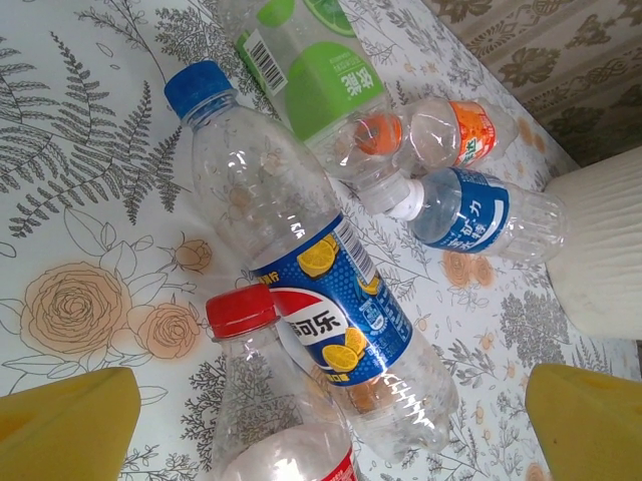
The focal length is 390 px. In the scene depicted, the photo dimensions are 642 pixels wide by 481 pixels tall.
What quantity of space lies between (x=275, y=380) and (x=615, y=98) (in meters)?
0.61

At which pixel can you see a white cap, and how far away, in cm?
(406,200), 27.7 cm

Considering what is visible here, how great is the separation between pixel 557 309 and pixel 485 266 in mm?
156

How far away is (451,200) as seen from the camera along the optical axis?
0.28m

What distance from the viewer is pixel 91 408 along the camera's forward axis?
0.08 meters

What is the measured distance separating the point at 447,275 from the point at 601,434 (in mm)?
274

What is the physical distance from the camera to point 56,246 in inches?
6.58

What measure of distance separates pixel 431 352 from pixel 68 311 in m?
0.18

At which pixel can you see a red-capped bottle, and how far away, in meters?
(272, 402), 0.166 meters

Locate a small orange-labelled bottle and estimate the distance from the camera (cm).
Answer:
(441, 135), 29.4 cm

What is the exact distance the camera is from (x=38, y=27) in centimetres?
18.0

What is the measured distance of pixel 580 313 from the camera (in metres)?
0.46

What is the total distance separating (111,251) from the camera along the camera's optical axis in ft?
0.59

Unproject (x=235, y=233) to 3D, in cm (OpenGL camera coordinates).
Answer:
(-4.3, 0.3, -19.0)

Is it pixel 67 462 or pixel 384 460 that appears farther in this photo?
pixel 384 460

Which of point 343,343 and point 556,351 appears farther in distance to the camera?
point 556,351

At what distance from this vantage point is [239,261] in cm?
22.0

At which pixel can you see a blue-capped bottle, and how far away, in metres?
[302,252], 0.181 metres

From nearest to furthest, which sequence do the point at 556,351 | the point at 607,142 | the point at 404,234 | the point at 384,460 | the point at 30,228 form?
the point at 30,228 → the point at 384,460 → the point at 404,234 → the point at 556,351 → the point at 607,142

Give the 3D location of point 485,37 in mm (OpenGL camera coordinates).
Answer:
(198, 251, -477)

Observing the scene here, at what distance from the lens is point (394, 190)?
251 millimetres

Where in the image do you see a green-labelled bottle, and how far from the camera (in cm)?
(316, 70), 21.5 cm
